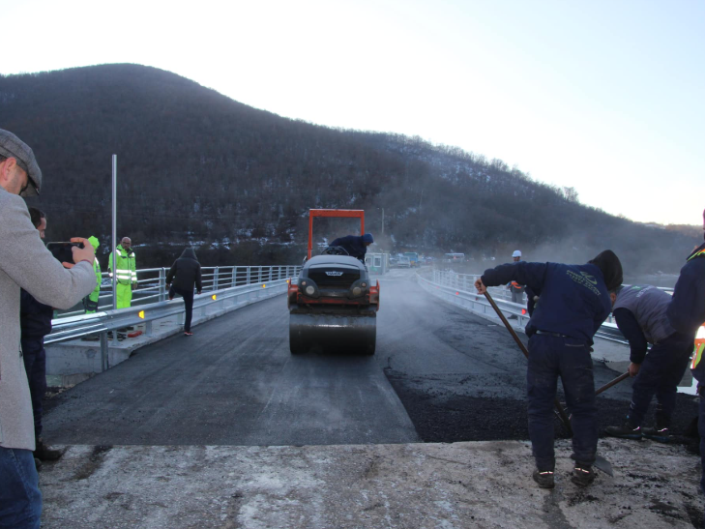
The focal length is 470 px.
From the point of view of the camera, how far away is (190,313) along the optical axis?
31.6ft

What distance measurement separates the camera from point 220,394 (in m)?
5.69

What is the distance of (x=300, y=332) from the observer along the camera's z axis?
7.82 meters

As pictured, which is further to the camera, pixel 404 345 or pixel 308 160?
pixel 308 160

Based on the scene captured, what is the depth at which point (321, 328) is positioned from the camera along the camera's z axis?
778 centimetres

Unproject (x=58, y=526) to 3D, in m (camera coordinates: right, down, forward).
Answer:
(-1.76, 1.57, 2.80)

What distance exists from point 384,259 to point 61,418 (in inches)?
1289

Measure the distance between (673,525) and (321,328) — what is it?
5.49 m

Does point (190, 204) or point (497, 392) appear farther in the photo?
point (190, 204)

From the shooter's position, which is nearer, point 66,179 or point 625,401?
point 625,401

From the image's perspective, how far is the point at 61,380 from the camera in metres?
7.45

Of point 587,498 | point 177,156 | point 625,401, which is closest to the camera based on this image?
point 587,498

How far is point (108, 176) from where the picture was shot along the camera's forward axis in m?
33.0

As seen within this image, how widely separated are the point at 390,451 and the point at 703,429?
89.3 inches

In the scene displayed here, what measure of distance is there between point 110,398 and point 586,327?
5.05 m

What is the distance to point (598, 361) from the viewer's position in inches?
311

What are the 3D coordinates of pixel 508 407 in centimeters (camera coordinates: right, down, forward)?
(179, 164, 535)

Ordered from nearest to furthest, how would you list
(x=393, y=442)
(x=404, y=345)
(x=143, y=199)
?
1. (x=393, y=442)
2. (x=404, y=345)
3. (x=143, y=199)

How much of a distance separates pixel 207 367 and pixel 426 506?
4775 mm

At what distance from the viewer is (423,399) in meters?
5.62

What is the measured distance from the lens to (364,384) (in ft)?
20.9

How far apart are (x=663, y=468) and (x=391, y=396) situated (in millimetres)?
2835

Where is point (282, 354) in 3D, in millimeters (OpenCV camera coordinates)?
(-1213, 1567, 8137)
